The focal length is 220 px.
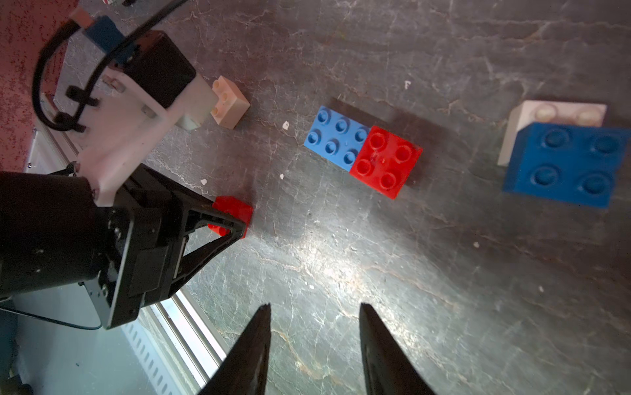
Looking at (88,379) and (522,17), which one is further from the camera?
(88,379)

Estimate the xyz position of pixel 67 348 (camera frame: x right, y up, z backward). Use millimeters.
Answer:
(-419, -249, -381)

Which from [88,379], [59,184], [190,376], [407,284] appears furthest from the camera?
[88,379]

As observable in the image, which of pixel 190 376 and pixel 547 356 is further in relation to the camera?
pixel 190 376

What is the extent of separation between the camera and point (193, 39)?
0.255 meters

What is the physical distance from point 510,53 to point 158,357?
441 mm

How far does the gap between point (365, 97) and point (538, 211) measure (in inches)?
5.13

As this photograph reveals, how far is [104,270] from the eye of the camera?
0.409ft

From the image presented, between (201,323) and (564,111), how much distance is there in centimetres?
33.9

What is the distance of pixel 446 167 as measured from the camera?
0.153m

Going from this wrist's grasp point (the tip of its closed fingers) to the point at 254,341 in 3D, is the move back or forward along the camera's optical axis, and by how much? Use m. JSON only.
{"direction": "back", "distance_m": 0.022}

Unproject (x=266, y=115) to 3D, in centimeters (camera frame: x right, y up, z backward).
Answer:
(-4.3, 7.0, -21.4)

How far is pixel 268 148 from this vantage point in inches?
8.38

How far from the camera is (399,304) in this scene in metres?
0.165

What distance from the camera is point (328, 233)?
0.618 ft

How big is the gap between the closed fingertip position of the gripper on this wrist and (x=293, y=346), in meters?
0.135

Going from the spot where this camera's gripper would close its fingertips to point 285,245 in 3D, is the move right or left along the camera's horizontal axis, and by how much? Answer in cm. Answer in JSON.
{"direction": "left", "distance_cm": 2.5}

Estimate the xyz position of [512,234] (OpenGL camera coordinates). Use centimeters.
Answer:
(12.6, -2.4, -13.8)

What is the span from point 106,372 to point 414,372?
471 millimetres

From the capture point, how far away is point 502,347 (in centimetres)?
14.1

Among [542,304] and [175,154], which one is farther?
[175,154]

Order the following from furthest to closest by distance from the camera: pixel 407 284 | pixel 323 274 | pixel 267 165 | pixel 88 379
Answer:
1. pixel 88 379
2. pixel 267 165
3. pixel 323 274
4. pixel 407 284

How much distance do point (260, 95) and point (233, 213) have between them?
0.109m

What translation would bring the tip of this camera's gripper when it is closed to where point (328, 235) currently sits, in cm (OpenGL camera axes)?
(1.4, 1.7, -9.3)

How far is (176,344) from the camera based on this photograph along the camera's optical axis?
268 mm

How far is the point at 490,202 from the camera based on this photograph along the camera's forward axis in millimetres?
143

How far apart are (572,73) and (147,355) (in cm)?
47.6
